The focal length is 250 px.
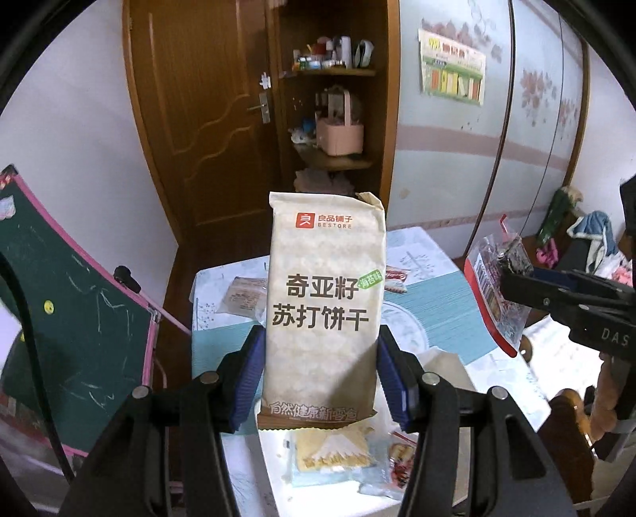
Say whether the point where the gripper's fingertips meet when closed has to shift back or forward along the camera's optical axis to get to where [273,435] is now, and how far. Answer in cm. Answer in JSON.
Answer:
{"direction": "forward", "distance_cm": 18.3}

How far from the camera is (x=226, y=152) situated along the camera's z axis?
1.285 metres

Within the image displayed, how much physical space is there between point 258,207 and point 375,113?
104.1cm

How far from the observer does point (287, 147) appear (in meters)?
1.337

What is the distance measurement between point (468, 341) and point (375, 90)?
2.957ft

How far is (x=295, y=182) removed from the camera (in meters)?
1.438

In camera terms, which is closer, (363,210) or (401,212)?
(363,210)

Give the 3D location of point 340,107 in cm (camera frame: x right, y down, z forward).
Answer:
(10.1, -68.1, 86.1)

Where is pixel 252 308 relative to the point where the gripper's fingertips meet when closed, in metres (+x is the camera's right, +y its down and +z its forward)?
(-0.123, 0.040, 0.328)

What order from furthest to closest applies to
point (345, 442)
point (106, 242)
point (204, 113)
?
point (204, 113), point (106, 242), point (345, 442)

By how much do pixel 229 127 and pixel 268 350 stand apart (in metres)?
1.452

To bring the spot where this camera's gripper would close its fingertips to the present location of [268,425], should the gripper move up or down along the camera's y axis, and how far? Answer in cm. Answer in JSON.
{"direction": "down", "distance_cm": 4.8}

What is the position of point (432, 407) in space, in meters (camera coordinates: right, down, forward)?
(0.036, 0.043, 0.060)

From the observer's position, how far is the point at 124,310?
520mm

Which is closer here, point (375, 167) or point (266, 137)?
point (375, 167)

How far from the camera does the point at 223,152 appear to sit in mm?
1278

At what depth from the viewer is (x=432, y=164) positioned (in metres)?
0.958

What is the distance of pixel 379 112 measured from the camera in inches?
30.74

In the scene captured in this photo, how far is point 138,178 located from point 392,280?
4.578 feet

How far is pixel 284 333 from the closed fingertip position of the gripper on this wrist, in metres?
0.021

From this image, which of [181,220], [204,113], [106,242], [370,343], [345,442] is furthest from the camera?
[181,220]

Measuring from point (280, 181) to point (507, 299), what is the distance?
1.555m

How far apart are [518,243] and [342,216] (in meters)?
0.139

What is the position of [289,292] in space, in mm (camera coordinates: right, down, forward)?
(-13, 11, 119)

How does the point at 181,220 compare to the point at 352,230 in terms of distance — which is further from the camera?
the point at 181,220

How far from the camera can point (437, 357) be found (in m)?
0.351

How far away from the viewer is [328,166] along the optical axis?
954mm
